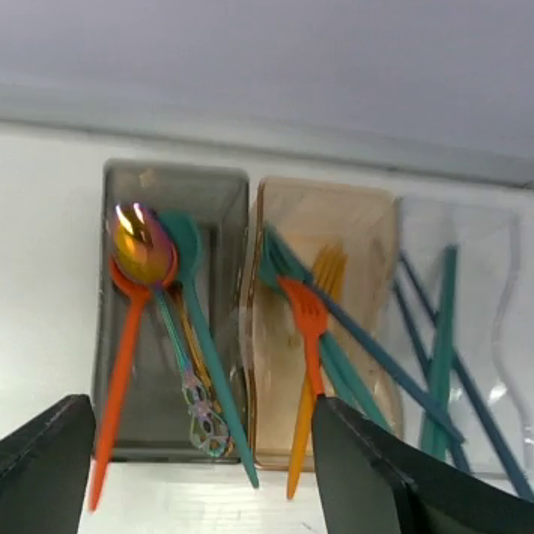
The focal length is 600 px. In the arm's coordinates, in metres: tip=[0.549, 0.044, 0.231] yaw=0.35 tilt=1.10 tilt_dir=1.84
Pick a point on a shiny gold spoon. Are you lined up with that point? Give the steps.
Shiny gold spoon: pixel (136, 244)
Spot straight below the gripper: (150, 446)
Offset right in the picture ≈ -0.012 m
Offset up in the picture ≈ 0.116 m
Picture right, in the arm's axes = (cos(yaw), sin(yaw)) = (cos(0.35), sin(0.35)) = (0.939, 0.343)
Picture up, in the arm's axes = (-sin(yaw), cos(yaw)) = (-0.343, 0.939)
Move = offset right × picture right + offset up × picture up = -0.012 × (0.939, 0.343) + 0.116 × (-0.343, 0.939) = (-0.051, 0.105) m
Goal = tip + move = (0.549, 0.044) + (-0.051, 0.105) = (0.498, 0.149) m
Length of the move = √((-0.051)² + 0.105²) = 0.117 m
Lined up (within 0.02 m)? 0.117 ≥ 0.02, so no
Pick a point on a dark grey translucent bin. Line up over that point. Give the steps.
Dark grey translucent bin: pixel (220, 209)
Spot straight below the gripper: (150, 446)
Offset right in the picture ≈ 0.040 m
Offset up in the picture ≈ 0.144 m
Picture right, in the arm's axes = (cos(yaw), sin(yaw)) = (cos(0.35), sin(0.35)) = (0.939, 0.343)
Picture up, in the arm's axes = (-sin(yaw), cos(yaw)) = (-0.343, 0.939)
Move = offset right × picture right + offset up × picture up = 0.040 × (0.939, 0.343) + 0.144 × (-0.343, 0.939) = (-0.012, 0.149) m
Goal = tip + move = (0.549, 0.044) + (-0.012, 0.149) = (0.537, 0.193) m
Length of the move = √((-0.012)² + 0.149²) = 0.149 m
Lined up before the move (within 0.02 m)? 0.149 ≥ 0.02, so no
